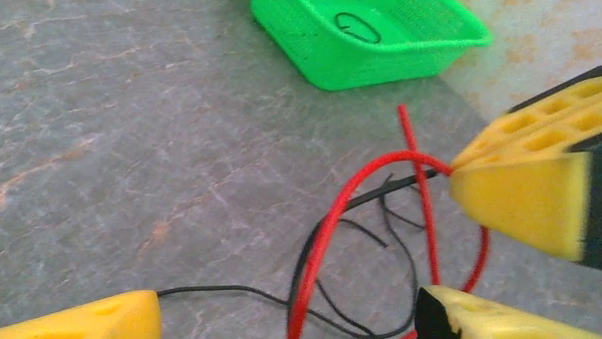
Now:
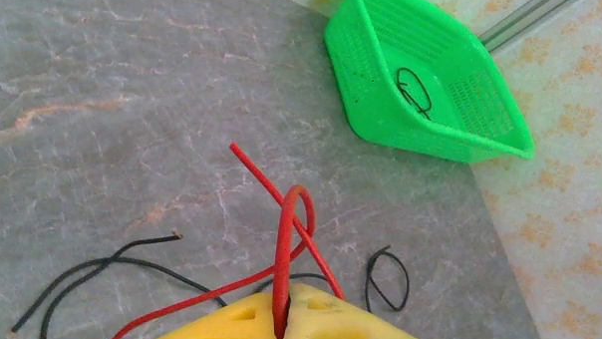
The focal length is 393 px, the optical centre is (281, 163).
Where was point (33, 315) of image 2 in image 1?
out of view
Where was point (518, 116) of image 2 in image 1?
[463, 10]
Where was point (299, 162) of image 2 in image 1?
[276, 133]
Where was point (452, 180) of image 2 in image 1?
[428, 95]
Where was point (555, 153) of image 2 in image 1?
[510, 29]
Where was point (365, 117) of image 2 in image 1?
[320, 68]
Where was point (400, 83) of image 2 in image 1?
[342, 27]
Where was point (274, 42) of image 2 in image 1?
[208, 37]
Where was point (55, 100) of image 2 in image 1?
[22, 167]
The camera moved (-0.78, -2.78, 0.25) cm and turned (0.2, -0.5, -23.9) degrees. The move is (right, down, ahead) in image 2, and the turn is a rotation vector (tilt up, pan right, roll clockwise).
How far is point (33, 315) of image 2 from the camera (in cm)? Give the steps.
In image 1: out of view, so can't triangulate
Depth by eye ≈ 23.1 cm
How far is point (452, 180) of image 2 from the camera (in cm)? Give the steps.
In image 1: (428, 95)
Lens distortion: small
Corrected for the turn = (428, 95) rotated by (-0.2, 0.5, 23.9) degrees = (447, 162)
Shift in y = 162 - 180 = -18 px
Pixels from centre = 162 - 163 = -1 px
Depth = (focal length · move down - pixels from centre · move ahead) / shift = (393 · (-2.78) - (-1) · 0.25) / (-18) = (-1092.54 - (-0.25)) / (-18) = -1092.29 / (-18) = 60.7 cm
